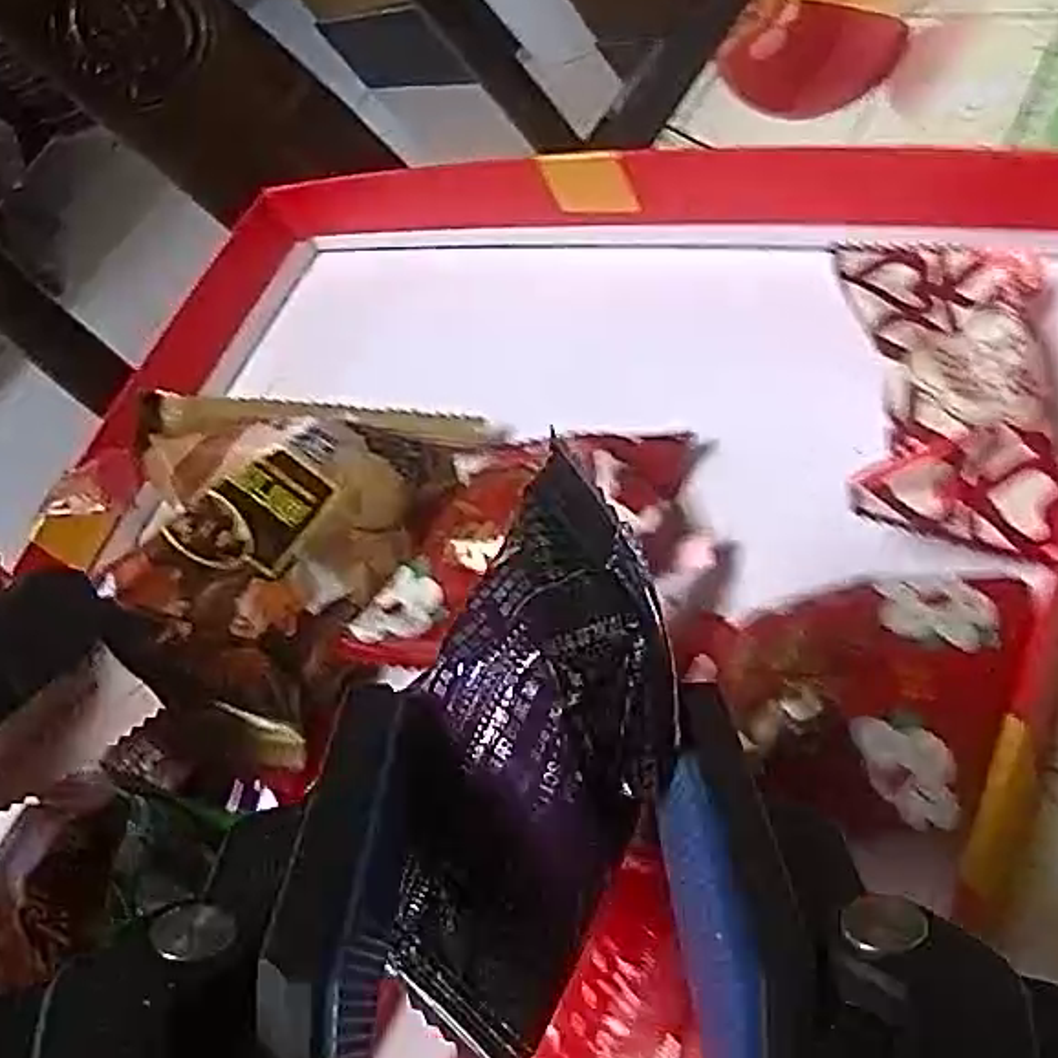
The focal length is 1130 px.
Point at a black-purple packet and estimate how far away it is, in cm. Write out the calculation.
Location: (540, 736)
Opposite edges: (406, 708), (638, 821)
Size in the image = sqrt((638 - 406)^2 + (821 - 708)^2) = 258 px
Physical size ≈ 2.7 cm
Depth = focal length * physical size / size in the image = 1130 * 2.7 / 258 = 11.8 cm
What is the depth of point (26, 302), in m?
0.55
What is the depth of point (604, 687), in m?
0.11
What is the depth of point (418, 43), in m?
2.21
